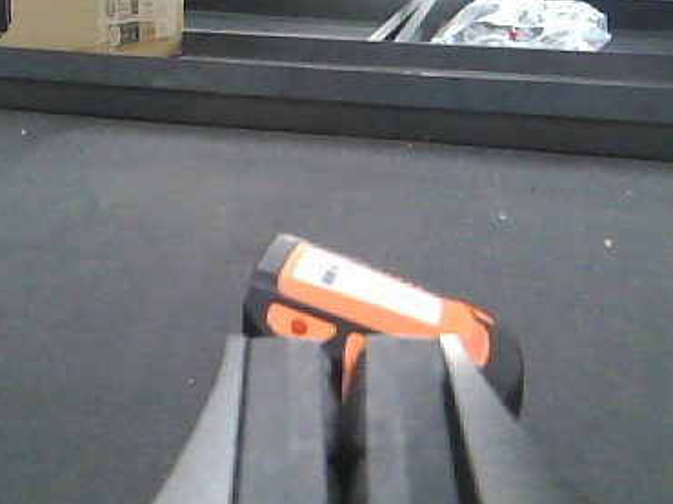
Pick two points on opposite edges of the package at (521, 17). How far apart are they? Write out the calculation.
True span: about 27.5 cm
Opposite edges: (458, 14), (605, 21)
Apparent span = sqrt((605 - 458)^2 + (21 - 14)^2) = 147 px
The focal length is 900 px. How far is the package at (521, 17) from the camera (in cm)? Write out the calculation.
Distance from the camera = focal length * true span / apparent span = 900 * 27.5 / 147 = 168.4 cm
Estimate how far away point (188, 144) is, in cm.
98.8
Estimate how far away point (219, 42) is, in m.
1.36
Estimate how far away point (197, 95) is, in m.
1.03
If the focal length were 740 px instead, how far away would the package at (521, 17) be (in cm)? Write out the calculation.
Distance from the camera = focal length * true span / apparent span = 740 * 27.5 / 147 = 138.4 cm
